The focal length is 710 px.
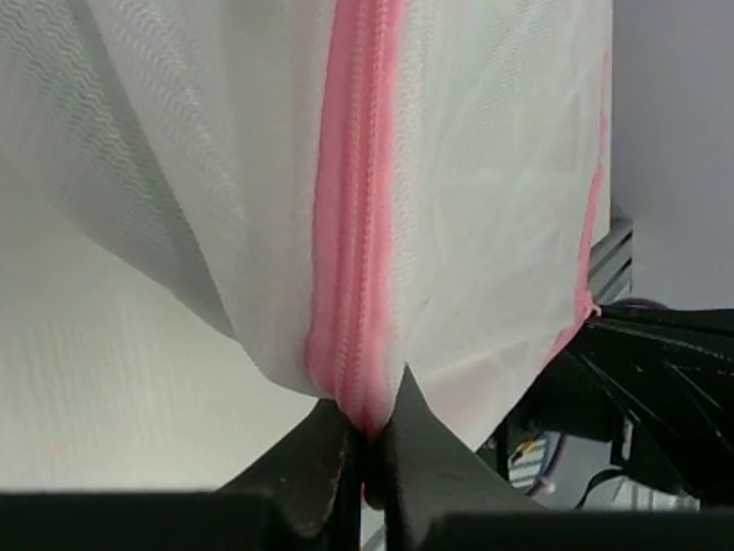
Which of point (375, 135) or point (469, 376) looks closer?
point (375, 135)

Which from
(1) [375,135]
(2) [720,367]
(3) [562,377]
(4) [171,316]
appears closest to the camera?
(1) [375,135]

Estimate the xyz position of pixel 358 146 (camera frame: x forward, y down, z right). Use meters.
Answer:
(0.098, -0.018, -0.001)

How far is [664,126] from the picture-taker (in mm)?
688

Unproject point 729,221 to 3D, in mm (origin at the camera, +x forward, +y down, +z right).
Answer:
(687, -53, 358)

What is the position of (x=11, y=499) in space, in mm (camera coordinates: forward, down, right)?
(35, 11, -18)

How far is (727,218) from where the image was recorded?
0.687 metres

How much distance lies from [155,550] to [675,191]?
75.2cm

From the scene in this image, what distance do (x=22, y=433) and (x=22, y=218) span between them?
0.062 metres

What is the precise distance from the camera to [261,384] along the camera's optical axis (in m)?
0.286

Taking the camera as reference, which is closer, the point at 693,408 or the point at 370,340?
the point at 370,340

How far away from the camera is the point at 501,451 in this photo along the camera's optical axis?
473 mm

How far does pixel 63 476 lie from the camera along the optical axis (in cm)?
21.5

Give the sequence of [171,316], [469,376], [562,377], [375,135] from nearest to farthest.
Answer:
1. [375,135]
2. [469,376]
3. [171,316]
4. [562,377]

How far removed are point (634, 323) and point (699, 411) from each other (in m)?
0.036

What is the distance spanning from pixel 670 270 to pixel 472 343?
61.4cm

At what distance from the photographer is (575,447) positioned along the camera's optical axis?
609mm

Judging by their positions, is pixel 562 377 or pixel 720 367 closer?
pixel 720 367

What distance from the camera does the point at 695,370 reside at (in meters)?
0.227

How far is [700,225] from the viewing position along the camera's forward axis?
704mm

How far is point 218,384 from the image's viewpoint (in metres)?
0.266

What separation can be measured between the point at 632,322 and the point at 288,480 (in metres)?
0.184

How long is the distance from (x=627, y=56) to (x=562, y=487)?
0.413m
